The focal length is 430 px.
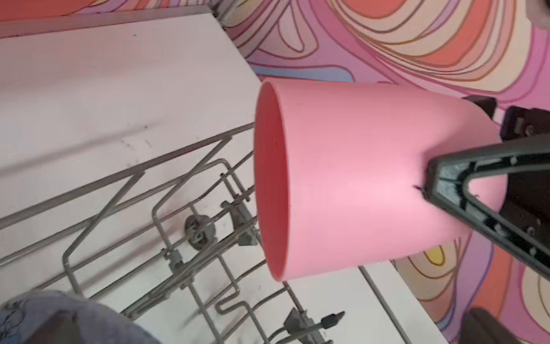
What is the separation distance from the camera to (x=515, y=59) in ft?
1.908

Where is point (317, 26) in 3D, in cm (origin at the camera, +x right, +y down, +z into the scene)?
(7.2, -23.4, 71.4)

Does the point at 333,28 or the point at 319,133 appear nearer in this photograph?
the point at 319,133

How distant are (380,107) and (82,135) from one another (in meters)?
0.368

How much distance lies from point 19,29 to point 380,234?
0.473 metres

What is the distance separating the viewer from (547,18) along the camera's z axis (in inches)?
8.15

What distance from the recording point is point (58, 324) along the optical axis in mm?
92

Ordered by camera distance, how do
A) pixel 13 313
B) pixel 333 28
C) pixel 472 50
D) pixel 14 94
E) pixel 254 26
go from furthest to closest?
pixel 254 26
pixel 333 28
pixel 472 50
pixel 14 94
pixel 13 313

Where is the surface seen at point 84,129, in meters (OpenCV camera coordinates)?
(-0.202, -0.045, 0.458)

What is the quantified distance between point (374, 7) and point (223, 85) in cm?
26.4

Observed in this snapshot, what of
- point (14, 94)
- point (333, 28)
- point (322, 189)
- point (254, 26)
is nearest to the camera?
point (322, 189)

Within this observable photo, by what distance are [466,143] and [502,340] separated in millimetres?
113

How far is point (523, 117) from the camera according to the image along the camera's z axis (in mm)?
241

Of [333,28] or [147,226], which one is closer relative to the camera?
[147,226]

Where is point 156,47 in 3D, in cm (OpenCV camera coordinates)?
(-16.8, -16.7, 59.4)

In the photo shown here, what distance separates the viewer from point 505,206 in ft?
0.735

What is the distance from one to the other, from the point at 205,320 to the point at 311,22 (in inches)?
18.71

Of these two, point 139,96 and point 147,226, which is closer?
point 147,226

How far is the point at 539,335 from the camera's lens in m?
0.709

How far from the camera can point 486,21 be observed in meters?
0.583

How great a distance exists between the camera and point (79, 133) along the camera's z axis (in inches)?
17.77

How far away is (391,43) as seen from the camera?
660 mm

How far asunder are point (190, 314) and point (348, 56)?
0.449 m
